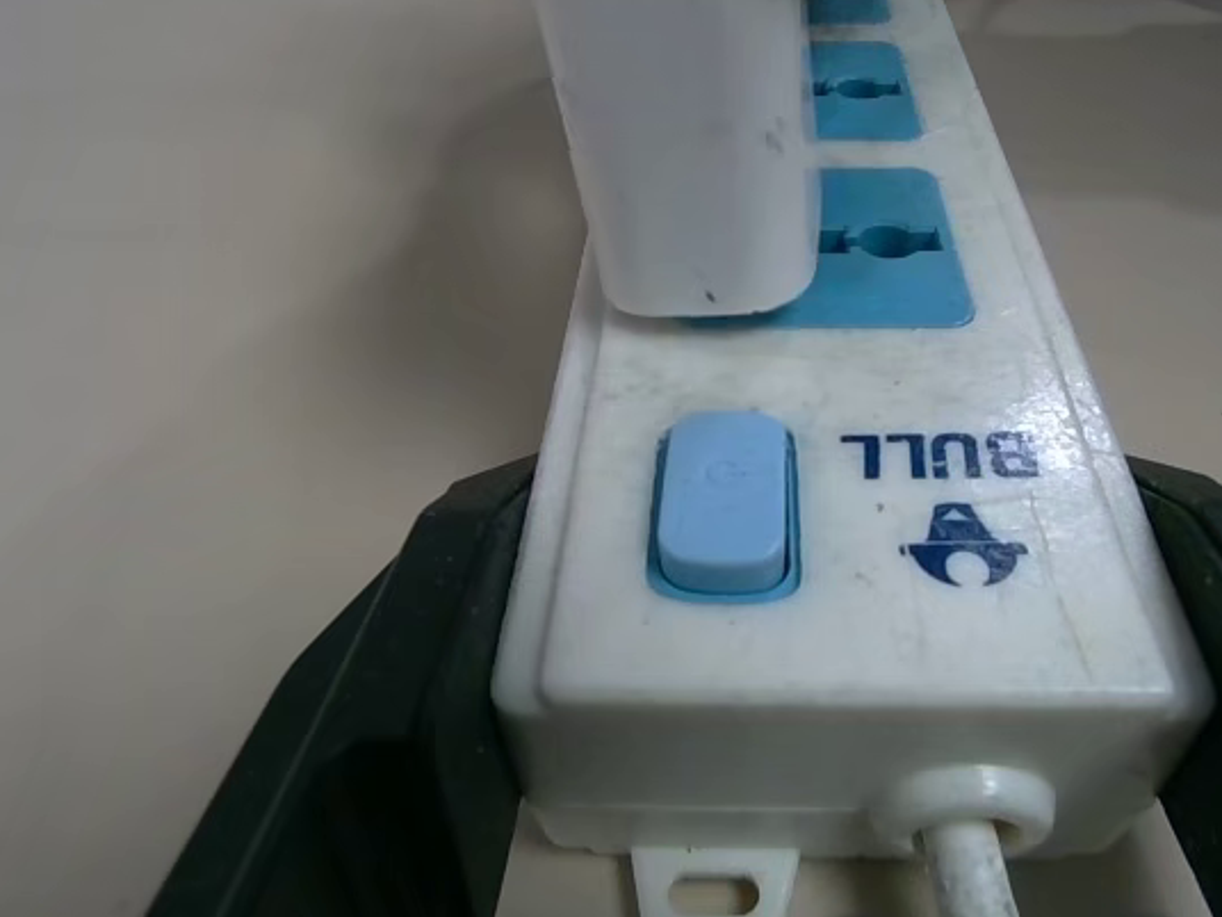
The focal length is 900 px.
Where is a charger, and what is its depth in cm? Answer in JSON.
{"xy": [671, 90], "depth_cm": 7.4}
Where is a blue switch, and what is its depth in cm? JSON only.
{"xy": [721, 507], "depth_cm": 7.8}
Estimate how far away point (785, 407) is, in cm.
9.0
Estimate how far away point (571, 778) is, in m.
0.077
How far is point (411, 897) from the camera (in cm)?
6.6
